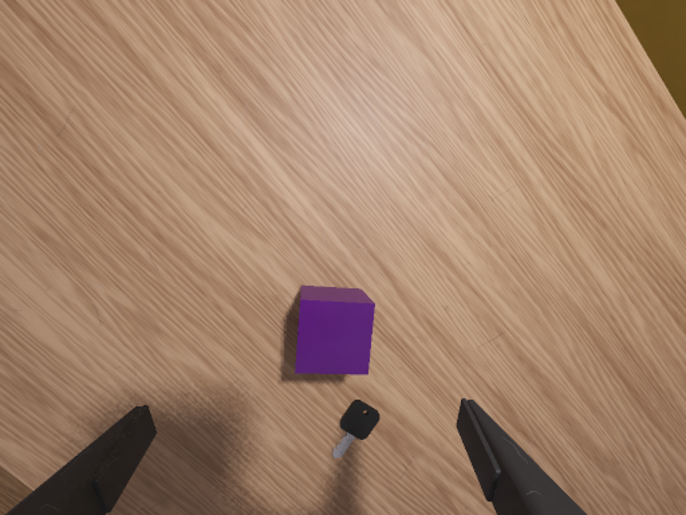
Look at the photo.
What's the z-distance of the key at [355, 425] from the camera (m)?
0.212

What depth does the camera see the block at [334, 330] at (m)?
0.165

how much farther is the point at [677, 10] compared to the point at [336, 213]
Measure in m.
0.119

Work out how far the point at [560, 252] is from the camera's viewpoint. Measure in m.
0.222

